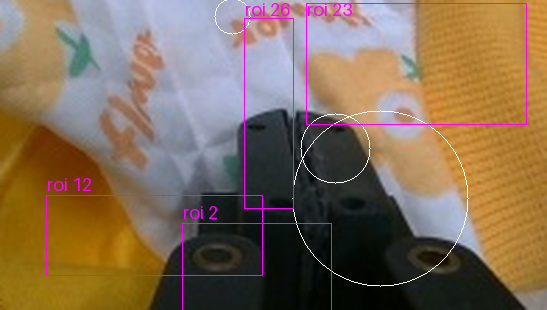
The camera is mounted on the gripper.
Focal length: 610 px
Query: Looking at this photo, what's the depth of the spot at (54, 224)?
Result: about 9.6 centimeters
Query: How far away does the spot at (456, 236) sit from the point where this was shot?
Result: about 9.4 centimeters
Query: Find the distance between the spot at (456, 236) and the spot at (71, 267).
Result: about 5.9 centimeters
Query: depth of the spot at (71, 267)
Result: about 9.2 centimeters
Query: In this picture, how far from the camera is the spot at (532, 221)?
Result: about 9.4 centimeters
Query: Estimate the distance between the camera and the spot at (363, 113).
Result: about 9.8 centimeters
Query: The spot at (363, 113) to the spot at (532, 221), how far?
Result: about 3.0 centimeters
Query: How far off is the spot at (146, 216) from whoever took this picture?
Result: about 9.5 centimeters
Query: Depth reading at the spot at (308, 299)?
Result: about 8.1 centimeters
